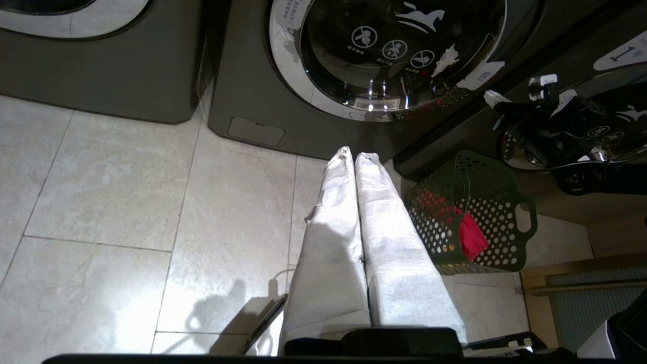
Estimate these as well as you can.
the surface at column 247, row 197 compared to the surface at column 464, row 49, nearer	the surface at column 464, row 49
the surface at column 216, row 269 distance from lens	94.8 cm
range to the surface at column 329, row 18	63.6 cm
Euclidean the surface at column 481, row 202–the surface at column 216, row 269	94.9 cm
